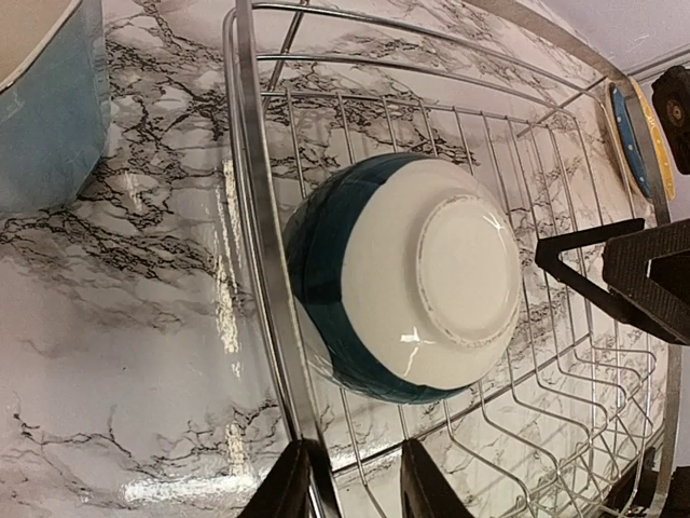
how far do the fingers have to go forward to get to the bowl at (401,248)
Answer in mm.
Looks like 46 mm.
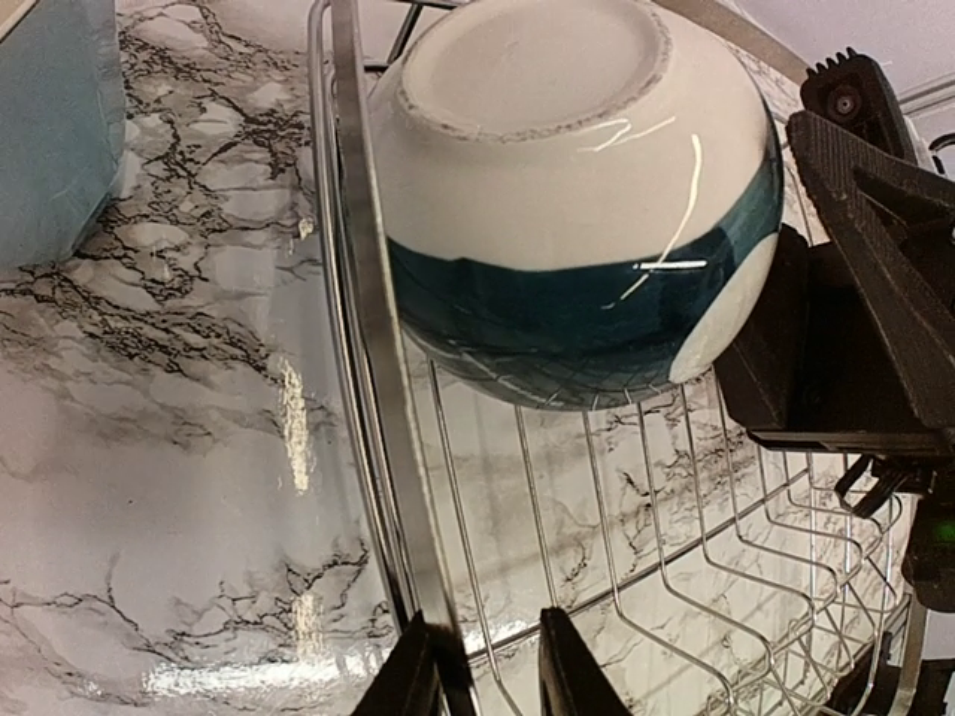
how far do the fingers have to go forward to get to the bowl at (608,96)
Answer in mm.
Looks like 32 mm.
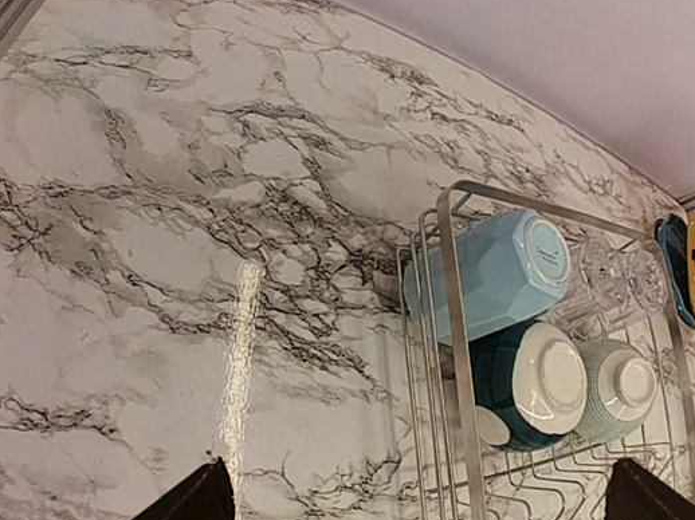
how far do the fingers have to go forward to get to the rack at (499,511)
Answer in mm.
Looks like 168 mm.
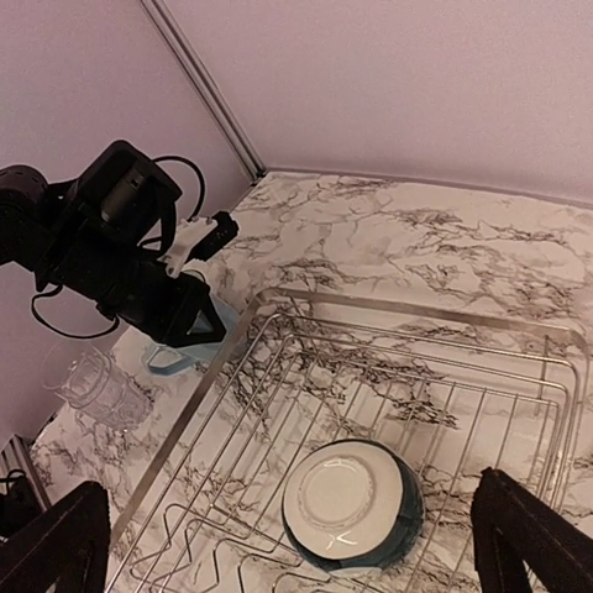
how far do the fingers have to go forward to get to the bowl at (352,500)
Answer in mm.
Looks like 117 mm.
